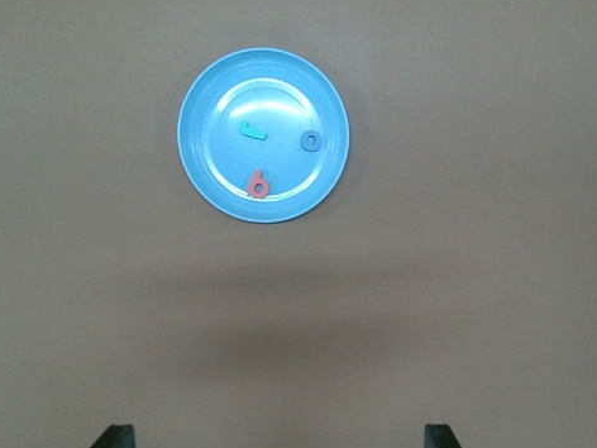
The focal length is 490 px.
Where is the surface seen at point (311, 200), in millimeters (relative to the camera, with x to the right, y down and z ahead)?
(16, -27, 588)

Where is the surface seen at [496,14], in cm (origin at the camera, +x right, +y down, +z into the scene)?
(23.2, -24.5, 57.7)

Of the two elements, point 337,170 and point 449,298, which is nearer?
point 337,170

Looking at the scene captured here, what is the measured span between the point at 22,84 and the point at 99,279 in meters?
0.245

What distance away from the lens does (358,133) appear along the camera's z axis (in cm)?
59.6

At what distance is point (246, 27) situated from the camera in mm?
577

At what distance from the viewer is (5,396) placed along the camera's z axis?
640mm

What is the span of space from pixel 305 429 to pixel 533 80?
532mm

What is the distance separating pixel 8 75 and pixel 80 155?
0.118 m

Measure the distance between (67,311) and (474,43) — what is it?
0.600 m

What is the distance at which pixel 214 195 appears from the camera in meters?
0.587

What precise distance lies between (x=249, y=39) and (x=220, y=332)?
359mm

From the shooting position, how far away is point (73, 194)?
1.978ft

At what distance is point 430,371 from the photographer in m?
0.641

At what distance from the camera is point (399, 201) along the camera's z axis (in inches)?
23.95

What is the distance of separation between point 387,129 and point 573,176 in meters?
0.244

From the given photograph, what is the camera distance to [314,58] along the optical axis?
58.3cm

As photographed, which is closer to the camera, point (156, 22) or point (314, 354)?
point (156, 22)

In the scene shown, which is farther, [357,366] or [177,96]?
[357,366]

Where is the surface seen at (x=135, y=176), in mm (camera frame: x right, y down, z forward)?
(-196, -57, 601)

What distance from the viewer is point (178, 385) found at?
2.100ft
